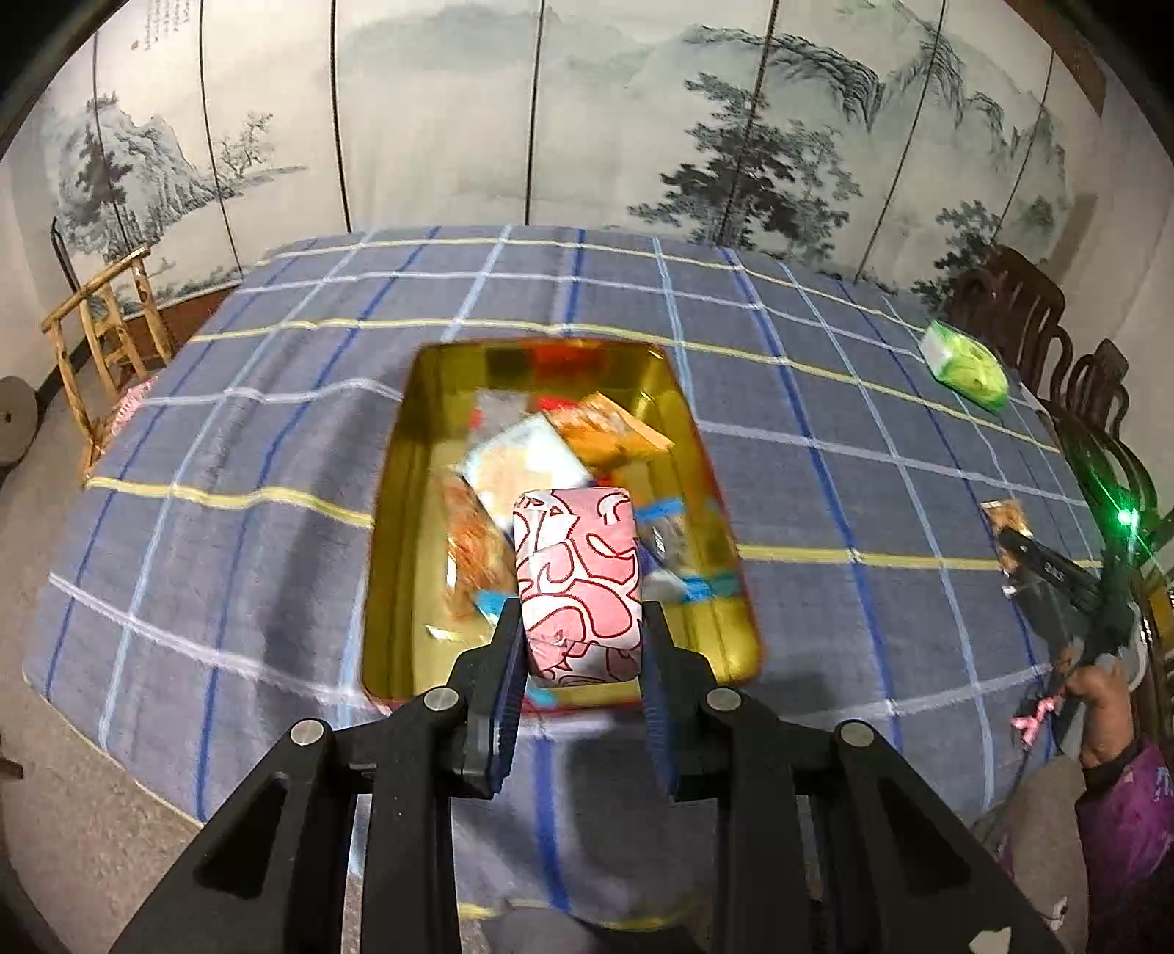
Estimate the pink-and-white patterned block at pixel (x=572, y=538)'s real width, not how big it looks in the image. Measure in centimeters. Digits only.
2.9
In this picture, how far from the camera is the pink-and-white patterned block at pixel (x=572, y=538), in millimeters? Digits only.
112
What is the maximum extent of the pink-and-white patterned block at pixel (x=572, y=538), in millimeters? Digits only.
50
